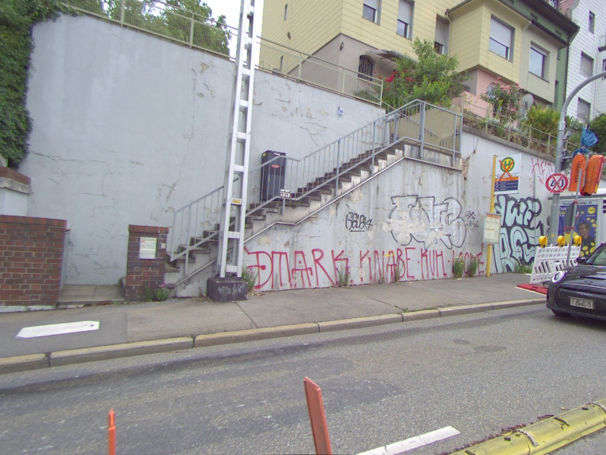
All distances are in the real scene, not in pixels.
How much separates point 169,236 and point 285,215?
247 centimetres

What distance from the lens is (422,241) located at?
33.0 ft

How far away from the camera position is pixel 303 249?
839 cm

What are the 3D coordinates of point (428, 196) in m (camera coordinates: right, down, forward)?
(3.52, -0.83, 10.34)

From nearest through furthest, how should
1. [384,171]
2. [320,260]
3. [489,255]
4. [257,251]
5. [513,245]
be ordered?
[257,251]
[320,260]
[384,171]
[489,255]
[513,245]

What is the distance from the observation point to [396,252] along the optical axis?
31.7 ft

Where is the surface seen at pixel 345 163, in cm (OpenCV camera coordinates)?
(112, -162, 984)

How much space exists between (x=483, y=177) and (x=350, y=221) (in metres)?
5.37

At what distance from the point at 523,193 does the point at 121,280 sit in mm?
12647

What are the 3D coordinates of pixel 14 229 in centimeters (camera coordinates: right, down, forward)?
(-452, 4, 598)

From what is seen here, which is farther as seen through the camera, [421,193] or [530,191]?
[530,191]

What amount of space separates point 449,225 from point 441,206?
622 mm

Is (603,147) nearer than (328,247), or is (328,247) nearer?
(328,247)

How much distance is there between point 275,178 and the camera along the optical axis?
931 centimetres

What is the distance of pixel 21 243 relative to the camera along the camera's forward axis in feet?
19.5

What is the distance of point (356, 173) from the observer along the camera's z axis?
9.19 m

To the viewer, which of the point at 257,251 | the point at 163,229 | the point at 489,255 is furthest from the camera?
the point at 489,255

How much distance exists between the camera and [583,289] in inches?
258

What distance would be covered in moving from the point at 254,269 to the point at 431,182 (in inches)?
226

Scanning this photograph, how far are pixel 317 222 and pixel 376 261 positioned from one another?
77.2 inches

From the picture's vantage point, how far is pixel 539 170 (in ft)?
44.0

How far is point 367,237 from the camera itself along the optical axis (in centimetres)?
926

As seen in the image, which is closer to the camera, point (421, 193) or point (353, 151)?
point (421, 193)
